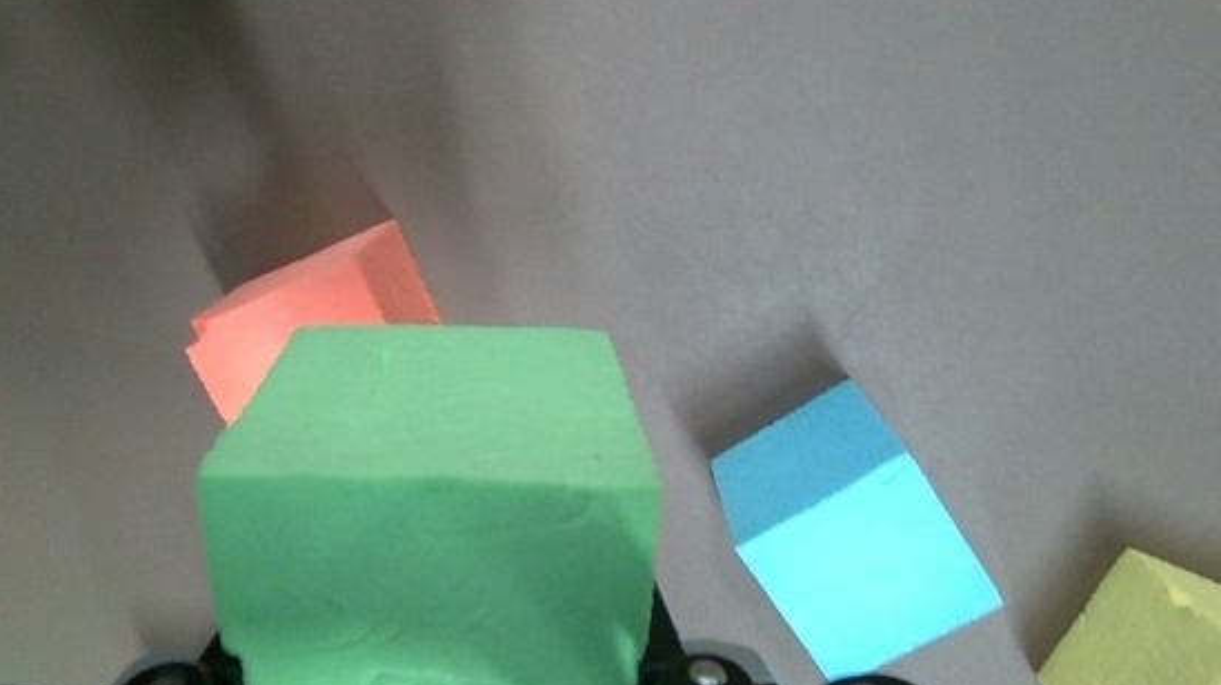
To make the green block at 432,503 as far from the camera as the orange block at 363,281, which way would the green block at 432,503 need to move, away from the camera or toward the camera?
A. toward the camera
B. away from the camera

B. away from the camera

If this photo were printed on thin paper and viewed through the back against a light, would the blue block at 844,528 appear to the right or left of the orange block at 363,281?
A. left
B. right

A. left

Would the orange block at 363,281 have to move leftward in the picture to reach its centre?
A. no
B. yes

A. no

